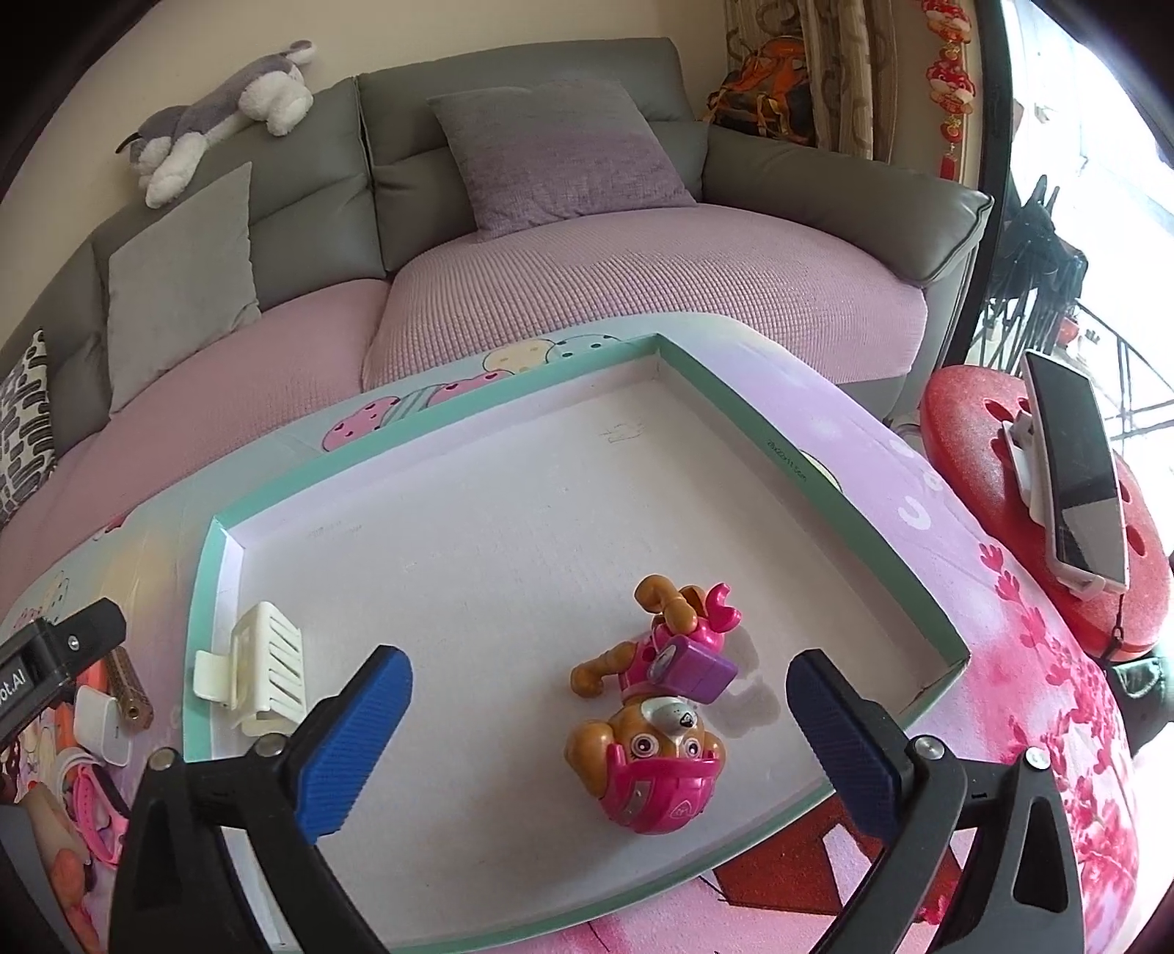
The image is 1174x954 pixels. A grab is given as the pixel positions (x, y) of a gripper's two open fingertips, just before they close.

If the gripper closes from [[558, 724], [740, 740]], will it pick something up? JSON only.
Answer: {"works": true}

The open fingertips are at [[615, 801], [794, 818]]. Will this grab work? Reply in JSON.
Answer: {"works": false, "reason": "finger_hits_object"}

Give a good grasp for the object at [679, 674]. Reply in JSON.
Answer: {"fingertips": [[531, 691], [765, 745]]}

